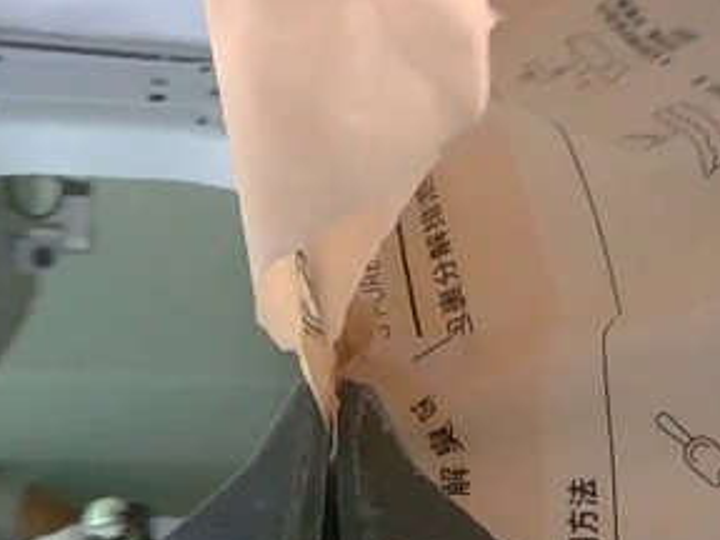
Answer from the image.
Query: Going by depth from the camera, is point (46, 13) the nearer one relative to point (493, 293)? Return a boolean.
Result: false
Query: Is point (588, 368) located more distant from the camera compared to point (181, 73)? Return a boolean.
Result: false
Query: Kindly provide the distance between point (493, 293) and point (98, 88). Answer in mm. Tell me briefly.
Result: Estimated: 412 mm.
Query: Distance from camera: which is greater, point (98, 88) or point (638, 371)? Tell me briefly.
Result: Probably point (98, 88).
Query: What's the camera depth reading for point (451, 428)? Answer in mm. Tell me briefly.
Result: Depth: 136 mm.
